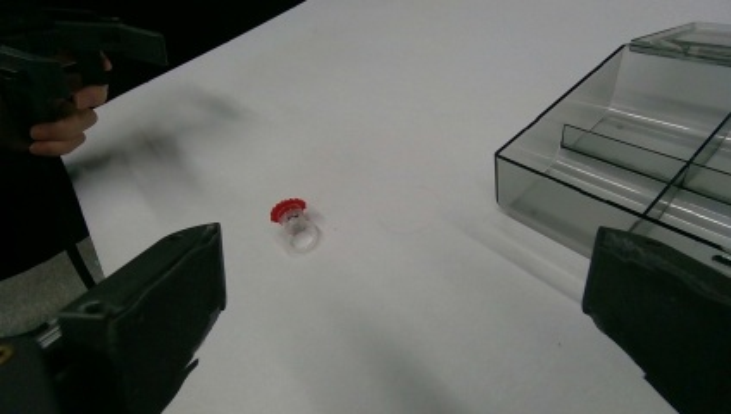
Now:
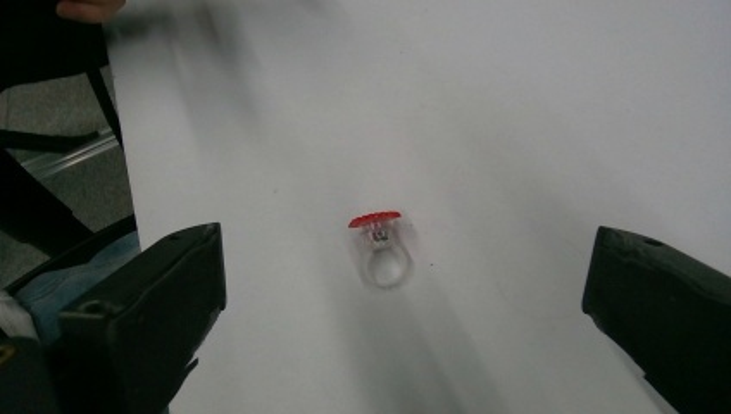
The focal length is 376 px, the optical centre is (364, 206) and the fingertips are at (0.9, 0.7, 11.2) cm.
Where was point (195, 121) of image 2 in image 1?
[150, 202]
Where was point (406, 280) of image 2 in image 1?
[319, 243]
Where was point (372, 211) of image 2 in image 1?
[283, 200]
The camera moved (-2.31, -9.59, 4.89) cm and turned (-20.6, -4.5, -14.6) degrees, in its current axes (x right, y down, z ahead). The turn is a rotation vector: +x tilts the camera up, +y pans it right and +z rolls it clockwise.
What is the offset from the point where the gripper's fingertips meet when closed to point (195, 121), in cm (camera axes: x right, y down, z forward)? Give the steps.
Same point in image 1: (150, 202)
Lens distortion: small
Corrected for the turn = (150, 202) rotated by (20.6, 4.5, 14.6) degrees = (195, 9)
Parallax in y = 9 - 121 = -112 px
Pixels from centre = 9 - 206 = -197 px
Depth = (focal length * move down - pixels from centre * move ahead) / parallax = (376 * (-9.59) - (-197) * 4.89) / (-112) = (-3605.84 - (-963.33)) / (-112) = -2642.51 / (-112) = 23.6 cm
Right of the camera = (x - centre x) * depth / focal length = (195 - 364) * 23.6 / 376 = -10.6 cm
Down from the camera = (y - centre y) * depth / focal length = (121 - 206) * 23.6 / 376 = -5.3 cm
From the fingertips = (right, down, depth) - fingertips = (-10.6, -5.3, 23.6) - (0.9, 0.7, 11.2) = (-11.5, -6.0, 12.4) cm
Between the fingers? no
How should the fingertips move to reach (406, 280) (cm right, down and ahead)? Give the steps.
Same point in image 1: (319, 243)
Lens distortion: small
Corrected for the turn = (319, 243) rotated by (20.6, 4.5, 14.6) degrees = (357, 98)
Parallax in y = 98 - 280 = -182 px
Pixels from centre = 98 - 206 = -108 px
Depth = (focal length * move down - pixels from centre * move ahead) / parallax = (376 * (-9.59) - (-108) * 4.89) / (-182) = (-3605.84 - (-528.12)) / (-182) = -3077.72 / (-182) = 16.9 cm
Right of the camera = (x - centre x) * depth / focal length = (406 - 364) * 16.9 / 376 = 1.9 cm
Down from the camera = (y - centre y) * depth / focal length = (280 - 206) * 16.9 / 376 = 3.3 cm
From the fingertips = (right, down, depth) - fingertips = (1.9, 3.3, 16.9) - (0.9, 0.7, 11.2) = (1.0, 2.6, 5.7) cm
Between the fingers? no
